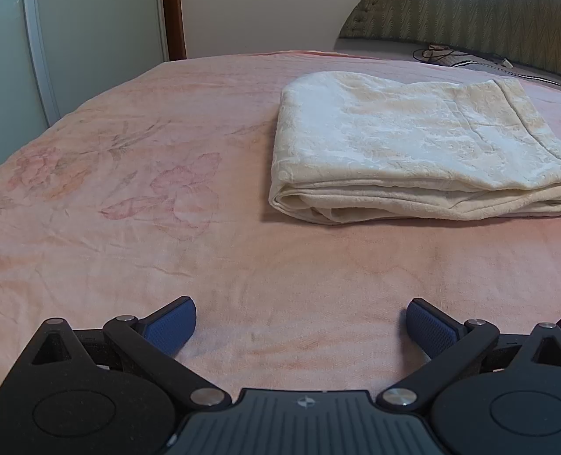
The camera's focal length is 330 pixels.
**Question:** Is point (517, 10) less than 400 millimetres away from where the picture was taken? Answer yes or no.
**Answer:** No

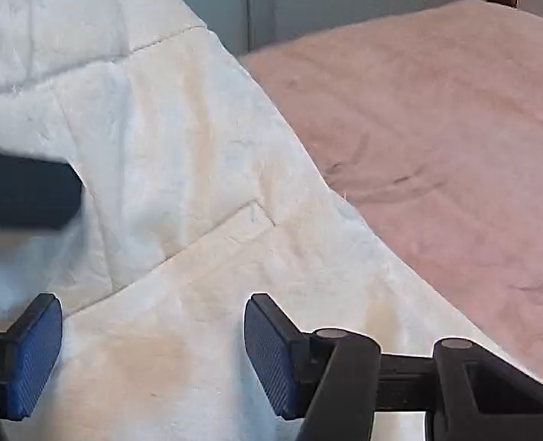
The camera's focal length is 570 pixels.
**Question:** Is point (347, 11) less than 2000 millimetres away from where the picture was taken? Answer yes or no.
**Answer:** Yes

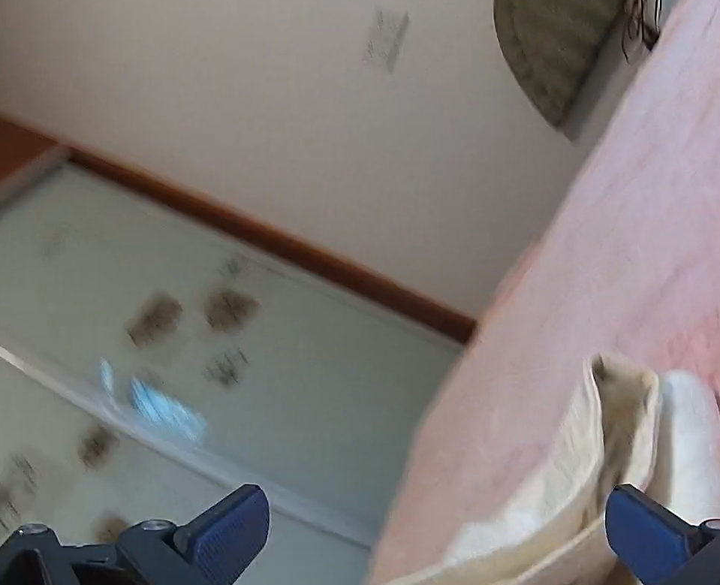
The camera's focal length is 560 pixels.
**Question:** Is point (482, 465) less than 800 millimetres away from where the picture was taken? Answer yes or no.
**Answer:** Yes

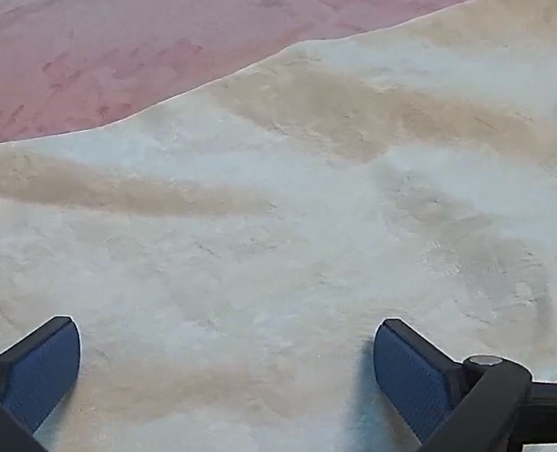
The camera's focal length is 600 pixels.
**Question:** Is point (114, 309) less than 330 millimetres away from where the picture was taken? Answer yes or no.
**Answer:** Yes

